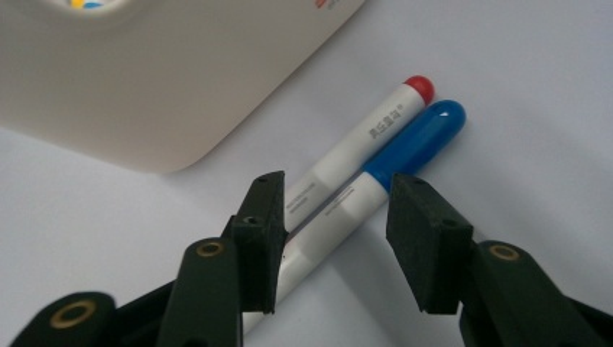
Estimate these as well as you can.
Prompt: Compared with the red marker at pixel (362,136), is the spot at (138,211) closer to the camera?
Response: no

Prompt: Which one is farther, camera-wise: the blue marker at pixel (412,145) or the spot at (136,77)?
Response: blue marker at pixel (412,145)

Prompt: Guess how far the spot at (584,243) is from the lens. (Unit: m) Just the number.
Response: 0.114

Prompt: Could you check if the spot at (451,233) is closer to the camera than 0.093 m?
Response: yes

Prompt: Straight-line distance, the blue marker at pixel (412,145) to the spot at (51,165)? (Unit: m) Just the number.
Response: 0.194

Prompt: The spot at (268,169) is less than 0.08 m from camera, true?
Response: no

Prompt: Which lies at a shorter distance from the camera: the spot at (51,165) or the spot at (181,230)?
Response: spot at (181,230)

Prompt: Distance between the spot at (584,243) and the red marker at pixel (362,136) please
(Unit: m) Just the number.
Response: 0.090

